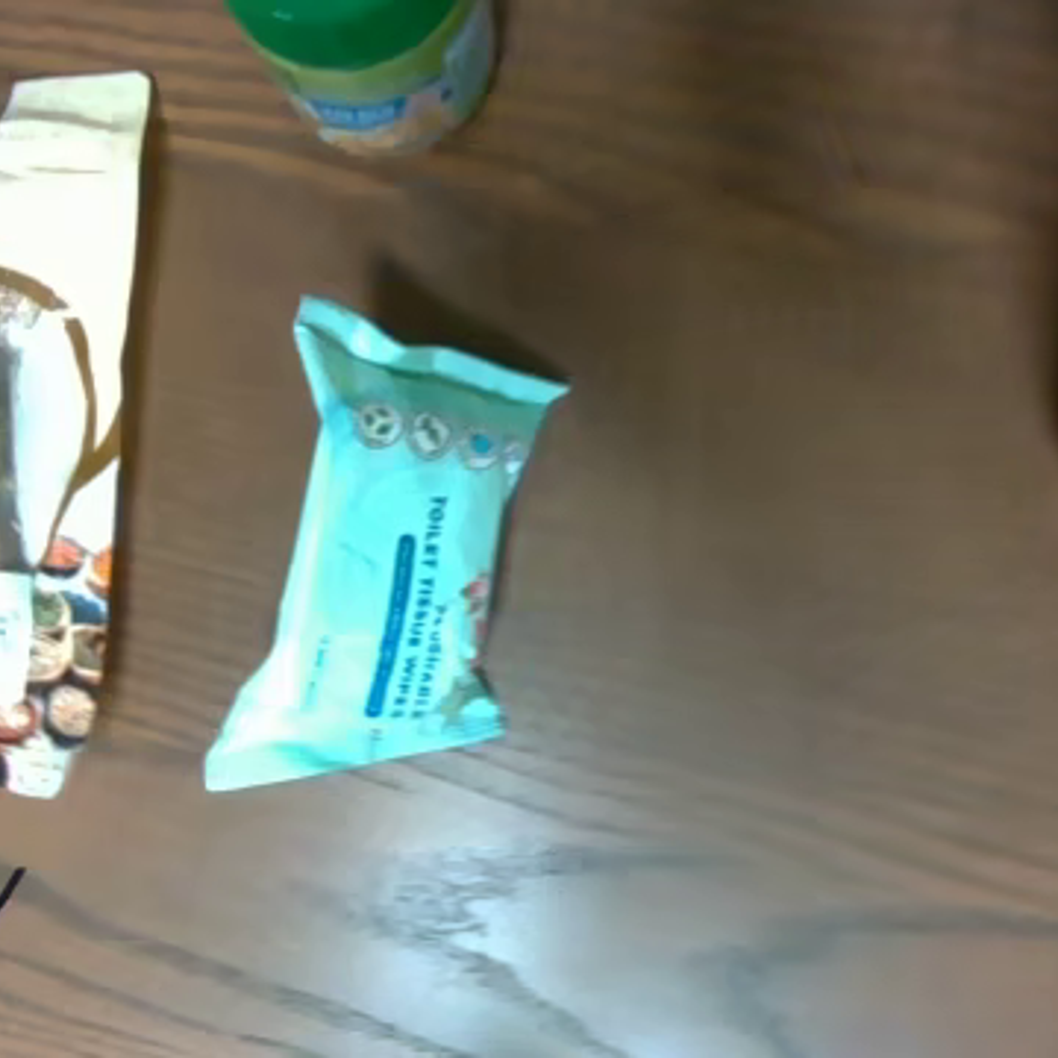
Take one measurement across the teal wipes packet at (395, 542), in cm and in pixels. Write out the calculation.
Real span ≈ 11.8 cm
Endpoints: (349, 769), (435, 349)
Apparent span = √((435 − 349)² + (769 − 349)²) = 429 px
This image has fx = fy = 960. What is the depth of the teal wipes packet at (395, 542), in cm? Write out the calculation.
Distance = focal length × real span / apparent span = 960 × 11.8 / 429 = 26.4 cm
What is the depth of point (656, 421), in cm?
28.7
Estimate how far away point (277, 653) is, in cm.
24.4
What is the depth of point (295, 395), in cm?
30.2
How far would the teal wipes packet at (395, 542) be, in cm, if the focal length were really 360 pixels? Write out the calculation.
Distance = focal length × real span / apparent span = 360 × 11.8 / 429 = 9.9 cm
